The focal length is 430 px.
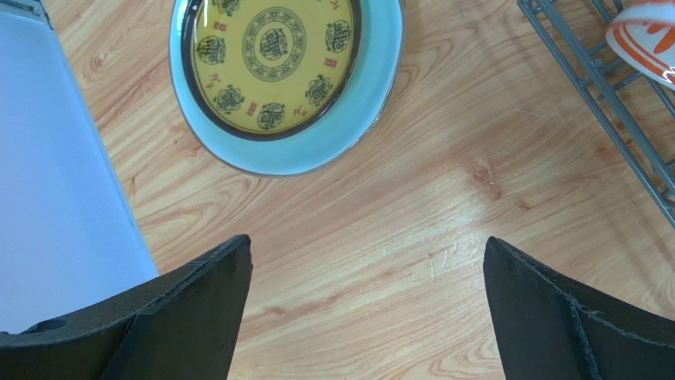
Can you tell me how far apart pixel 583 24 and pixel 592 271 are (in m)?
0.162

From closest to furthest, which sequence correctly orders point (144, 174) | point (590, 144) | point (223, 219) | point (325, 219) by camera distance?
point (590, 144) → point (325, 219) → point (223, 219) → point (144, 174)

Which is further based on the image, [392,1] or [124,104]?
[124,104]

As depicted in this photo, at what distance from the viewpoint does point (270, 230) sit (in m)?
0.378

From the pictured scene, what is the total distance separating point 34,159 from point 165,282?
44.4 cm

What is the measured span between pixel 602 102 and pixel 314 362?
30.0cm

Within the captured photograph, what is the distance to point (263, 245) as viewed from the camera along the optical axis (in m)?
0.383

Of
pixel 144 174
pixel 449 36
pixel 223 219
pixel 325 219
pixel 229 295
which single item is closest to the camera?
pixel 229 295

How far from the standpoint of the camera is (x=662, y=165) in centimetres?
21.1

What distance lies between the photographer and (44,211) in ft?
1.444

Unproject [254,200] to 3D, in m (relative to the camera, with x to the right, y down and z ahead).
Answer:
(-0.072, 0.009, 0.383)

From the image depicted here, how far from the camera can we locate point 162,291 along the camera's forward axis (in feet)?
0.319

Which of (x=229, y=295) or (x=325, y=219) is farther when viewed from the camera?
(x=325, y=219)

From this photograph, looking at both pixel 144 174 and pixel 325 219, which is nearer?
pixel 325 219

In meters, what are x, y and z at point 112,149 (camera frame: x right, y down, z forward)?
(-0.226, -0.041, 0.449)

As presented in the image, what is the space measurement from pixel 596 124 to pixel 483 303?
5.73 inches

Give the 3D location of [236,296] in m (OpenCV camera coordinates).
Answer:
(-0.031, 0.033, 0.135)

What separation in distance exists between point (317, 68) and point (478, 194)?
0.147m

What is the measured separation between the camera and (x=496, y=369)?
1.005 feet

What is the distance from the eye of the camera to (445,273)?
0.317 m

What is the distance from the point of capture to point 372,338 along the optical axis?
0.347 meters

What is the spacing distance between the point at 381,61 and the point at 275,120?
0.091 meters

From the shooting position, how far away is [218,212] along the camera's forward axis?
0.400m
